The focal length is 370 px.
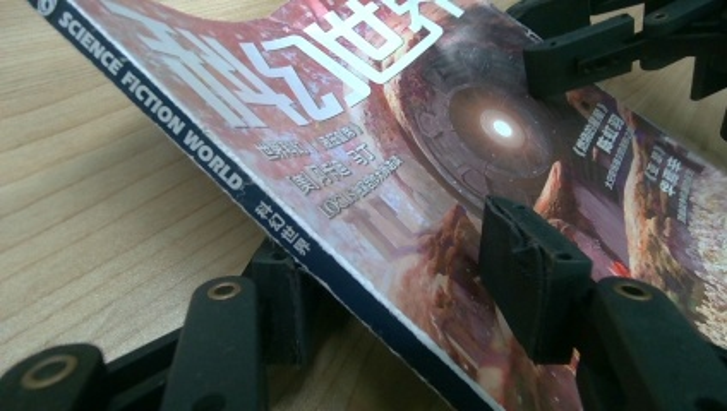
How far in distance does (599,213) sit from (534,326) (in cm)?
9.6

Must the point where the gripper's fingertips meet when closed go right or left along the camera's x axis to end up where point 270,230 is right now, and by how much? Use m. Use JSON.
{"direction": "left", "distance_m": 0.029}

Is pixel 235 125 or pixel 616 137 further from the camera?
pixel 616 137

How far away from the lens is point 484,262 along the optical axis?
0.10 metres

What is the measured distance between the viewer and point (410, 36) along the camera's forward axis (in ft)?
0.56

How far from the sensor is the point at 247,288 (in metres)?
0.07

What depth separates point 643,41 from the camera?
150 mm

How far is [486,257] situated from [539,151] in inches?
3.24

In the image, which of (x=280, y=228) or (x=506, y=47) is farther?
(x=506, y=47)

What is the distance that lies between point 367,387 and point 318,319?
0.02 m

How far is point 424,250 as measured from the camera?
0.322 feet

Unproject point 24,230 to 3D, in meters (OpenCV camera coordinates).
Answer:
(-0.086, 0.006, 0.094)

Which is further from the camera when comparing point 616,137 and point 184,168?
point 616,137

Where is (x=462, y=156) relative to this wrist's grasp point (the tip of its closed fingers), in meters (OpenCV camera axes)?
(0.027, -0.026, 0.026)

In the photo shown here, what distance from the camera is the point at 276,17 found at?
147 mm

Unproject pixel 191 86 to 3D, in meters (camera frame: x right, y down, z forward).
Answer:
(-0.040, -0.028, 0.086)

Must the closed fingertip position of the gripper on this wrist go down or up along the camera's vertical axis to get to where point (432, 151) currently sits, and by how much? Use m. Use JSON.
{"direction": "up", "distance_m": 0.027}

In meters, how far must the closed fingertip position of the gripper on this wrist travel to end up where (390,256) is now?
0.02

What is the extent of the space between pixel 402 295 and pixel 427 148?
0.216 feet

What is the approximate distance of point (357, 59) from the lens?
0.16 meters

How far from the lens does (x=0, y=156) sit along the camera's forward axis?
0.331 feet

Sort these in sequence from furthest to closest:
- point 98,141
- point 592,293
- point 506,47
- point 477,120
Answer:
point 506,47
point 477,120
point 98,141
point 592,293

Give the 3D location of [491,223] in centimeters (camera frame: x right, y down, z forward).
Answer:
(3.2, 0.4, 9.4)

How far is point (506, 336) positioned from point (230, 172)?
0.07 meters

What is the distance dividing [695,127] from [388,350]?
27.6 cm

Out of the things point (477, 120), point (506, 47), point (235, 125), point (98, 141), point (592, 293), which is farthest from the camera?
point (506, 47)

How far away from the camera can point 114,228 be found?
0.327ft
